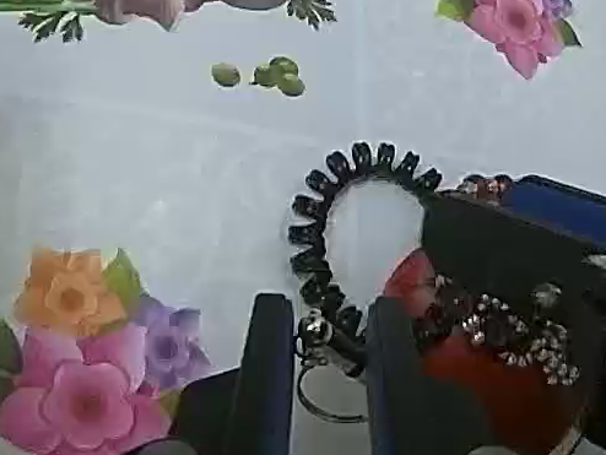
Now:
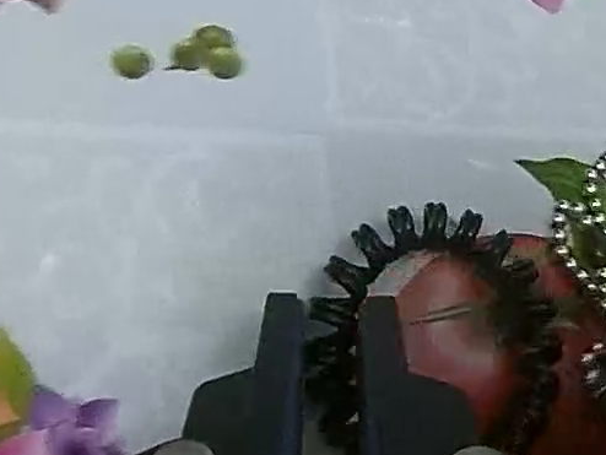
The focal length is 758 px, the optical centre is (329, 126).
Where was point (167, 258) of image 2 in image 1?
[244, 215]
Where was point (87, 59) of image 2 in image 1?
[194, 68]
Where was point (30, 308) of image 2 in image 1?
[144, 238]
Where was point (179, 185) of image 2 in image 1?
[256, 166]
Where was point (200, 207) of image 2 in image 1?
[269, 183]
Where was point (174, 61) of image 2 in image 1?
[256, 79]
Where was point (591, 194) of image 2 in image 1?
hidden
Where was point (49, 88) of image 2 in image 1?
[166, 85]
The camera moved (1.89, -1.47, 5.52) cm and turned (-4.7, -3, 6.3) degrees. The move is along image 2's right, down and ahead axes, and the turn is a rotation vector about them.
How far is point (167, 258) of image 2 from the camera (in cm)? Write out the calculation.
Same point in image 1: (244, 215)
Lens distortion: small
Without the rotation = (244, 215) rotated by (4.7, 3, -6.3) degrees = (291, 159)
Shift in x = 291 − 167 = 124 px
Pixels from centre = 291 − 329 = -38 px
Depth = (focal length × move right − pixels from centre × move ahead) / shift = (758 × 1.89 − (-38) × 5.52) / 124 = (1432.62 − (-209.76)) / 124 = 1642.38 / 124 = 13.2 cm
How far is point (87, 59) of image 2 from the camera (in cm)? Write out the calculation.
Same point in image 1: (194, 68)
Lens distortion: too large to triangulate
Estimated depth ≈ 13.8 cm
